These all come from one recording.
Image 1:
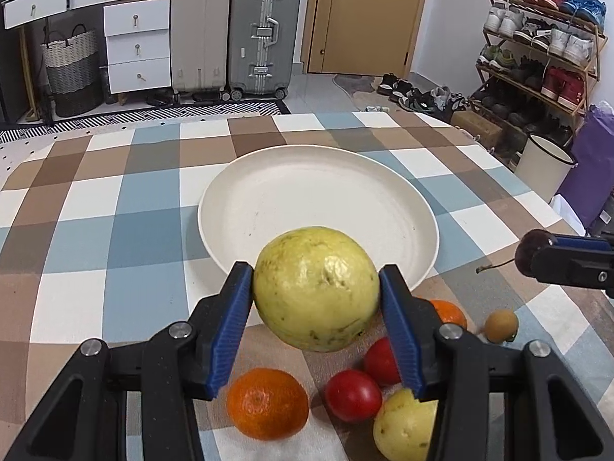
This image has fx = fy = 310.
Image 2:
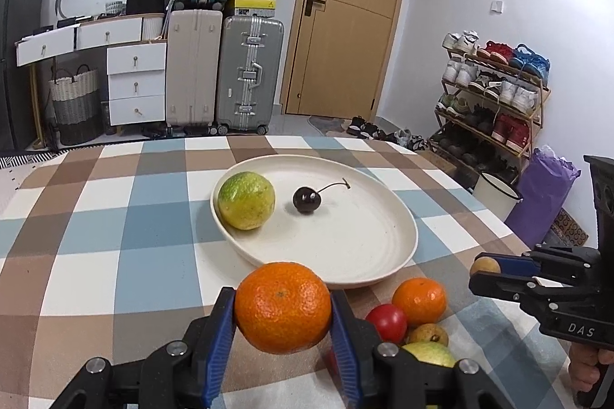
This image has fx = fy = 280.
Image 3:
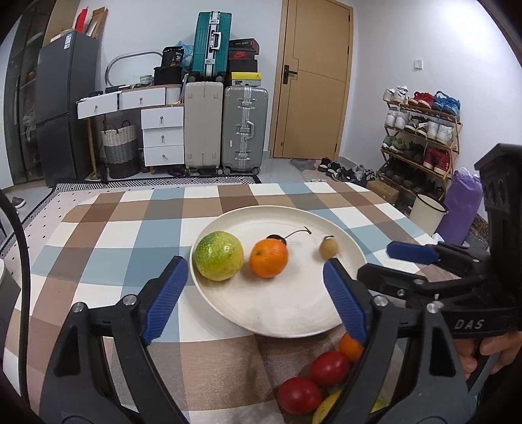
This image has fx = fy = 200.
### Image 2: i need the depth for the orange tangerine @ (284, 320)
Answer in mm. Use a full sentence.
Relative to the camera, the orange tangerine @ (284, 320) sits at a depth of 99 mm.

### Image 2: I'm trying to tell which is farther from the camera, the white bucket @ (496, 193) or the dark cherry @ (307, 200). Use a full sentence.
Given the white bucket @ (496, 193) and the dark cherry @ (307, 200), the farther one from the lens is the white bucket.

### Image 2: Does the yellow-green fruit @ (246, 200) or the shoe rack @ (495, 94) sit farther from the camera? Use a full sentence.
Comparing the shoe rack @ (495, 94) and the yellow-green fruit @ (246, 200), the more distant object is the shoe rack.

